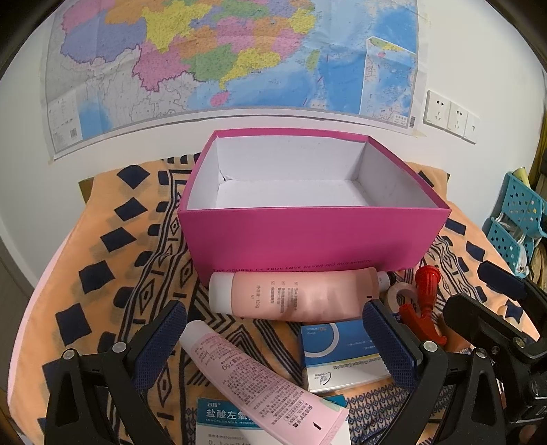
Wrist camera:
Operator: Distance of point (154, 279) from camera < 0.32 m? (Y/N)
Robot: Y
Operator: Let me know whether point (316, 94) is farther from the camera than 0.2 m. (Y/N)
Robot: Y
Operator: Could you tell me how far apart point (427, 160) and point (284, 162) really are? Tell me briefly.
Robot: Straight-line distance, point (427, 160) to point (284, 162): 0.384 m.
